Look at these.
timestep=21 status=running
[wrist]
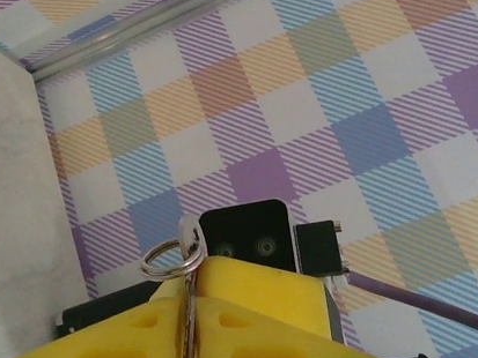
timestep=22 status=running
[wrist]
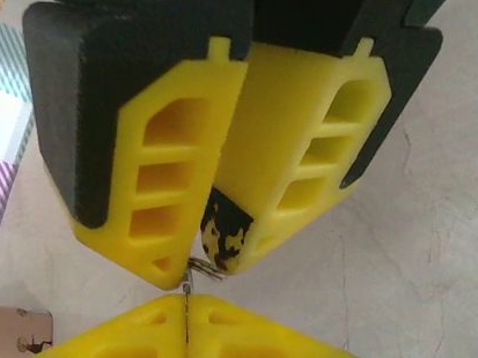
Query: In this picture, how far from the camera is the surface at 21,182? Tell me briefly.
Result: The depth is 54.3 cm.
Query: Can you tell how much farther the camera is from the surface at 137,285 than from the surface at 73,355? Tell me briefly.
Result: I'd say 31.2 cm.
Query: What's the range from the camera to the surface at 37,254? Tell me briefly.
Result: Its depth is about 47.5 cm.
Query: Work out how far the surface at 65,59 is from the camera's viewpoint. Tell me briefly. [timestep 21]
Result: Approximately 77.7 cm.
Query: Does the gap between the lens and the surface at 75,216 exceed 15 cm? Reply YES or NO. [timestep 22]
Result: NO
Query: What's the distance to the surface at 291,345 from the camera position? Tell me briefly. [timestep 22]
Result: I'd say 7.3 cm.
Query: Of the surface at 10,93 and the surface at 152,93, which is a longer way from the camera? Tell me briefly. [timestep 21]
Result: The surface at 152,93.
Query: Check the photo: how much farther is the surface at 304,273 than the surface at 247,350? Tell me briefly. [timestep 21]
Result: Roughly 12.2 cm farther from the camera.
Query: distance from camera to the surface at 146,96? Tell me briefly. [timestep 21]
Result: About 77.3 cm from the camera.
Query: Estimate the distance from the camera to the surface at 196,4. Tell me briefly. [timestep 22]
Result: 5.9 cm or so.
